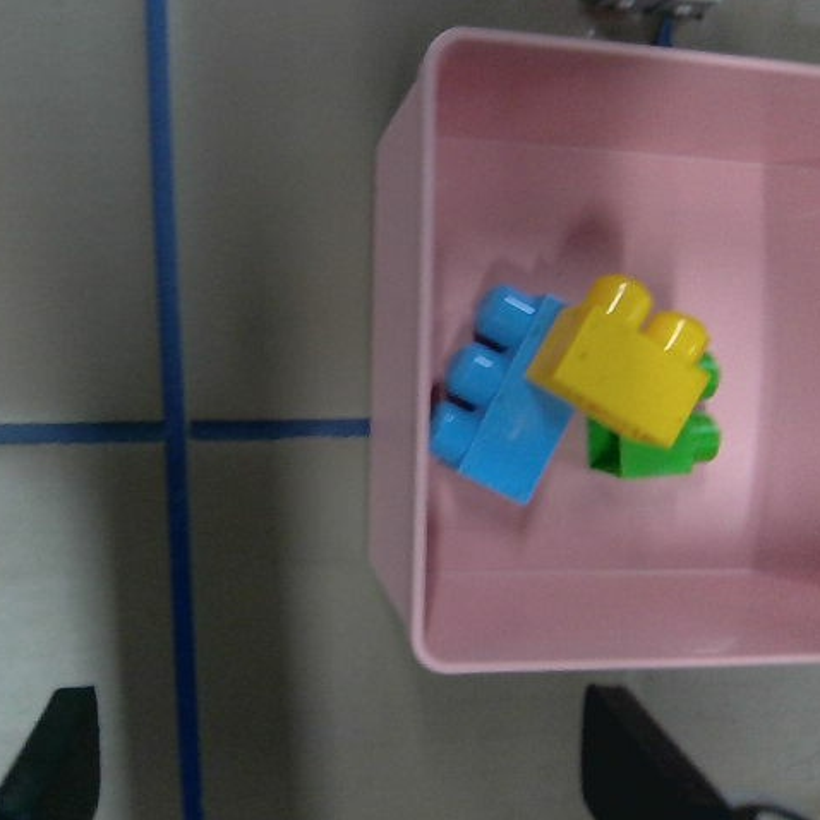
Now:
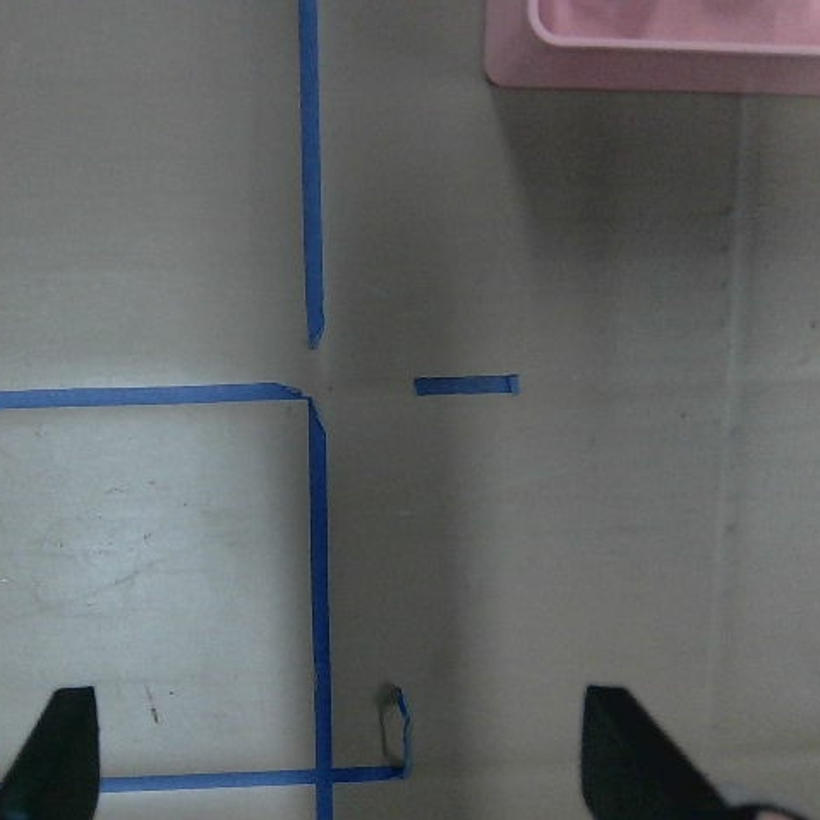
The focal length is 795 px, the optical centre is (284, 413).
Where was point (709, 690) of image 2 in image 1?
out of view
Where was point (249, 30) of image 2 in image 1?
[112, 520]
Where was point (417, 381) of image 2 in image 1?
out of view
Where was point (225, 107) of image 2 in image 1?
[84, 600]
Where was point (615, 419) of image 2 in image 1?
out of view
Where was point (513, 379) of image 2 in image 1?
out of view
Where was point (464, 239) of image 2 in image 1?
[344, 726]
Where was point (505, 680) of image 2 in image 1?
out of view
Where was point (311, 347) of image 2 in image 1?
out of view
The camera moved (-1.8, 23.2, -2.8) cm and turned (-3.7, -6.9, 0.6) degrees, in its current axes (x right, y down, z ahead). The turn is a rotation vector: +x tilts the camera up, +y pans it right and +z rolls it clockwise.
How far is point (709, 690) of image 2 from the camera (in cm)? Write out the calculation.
In image 1: out of view, so can't triangulate
Estimated depth ≈ 48.9 cm
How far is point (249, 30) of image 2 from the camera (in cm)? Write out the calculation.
In image 1: (112, 520)
Lens distortion: small
With the camera's turn undone = (112, 520) rotated by (3.7, 6.9, -0.6) degrees = (212, 468)
Shift in y = 468 - 30 = 438 px
Pixels from centre = 468 - 413 = 55 px
Depth = (focal length × move down - pixels from centre × move ahead) / shift = (795 × 23.2 - 55 × (-2.8)) / 438 = (18444 - (-154)) / 438 = 18598 / 438 = 42.5 cm
